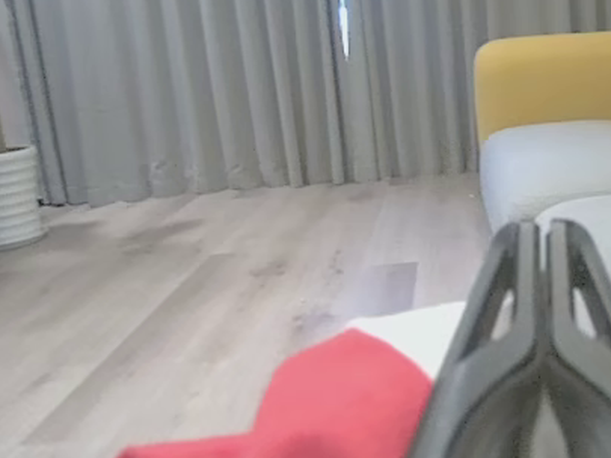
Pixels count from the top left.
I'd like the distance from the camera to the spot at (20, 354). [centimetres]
about 206.9 centimetres
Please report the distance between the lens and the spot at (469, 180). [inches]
about 130.7 inches
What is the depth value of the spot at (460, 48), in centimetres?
about 339.1 centimetres
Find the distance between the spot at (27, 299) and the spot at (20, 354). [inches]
about 17.9 inches
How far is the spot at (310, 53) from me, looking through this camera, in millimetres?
about 3514 millimetres
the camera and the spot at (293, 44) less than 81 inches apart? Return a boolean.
false
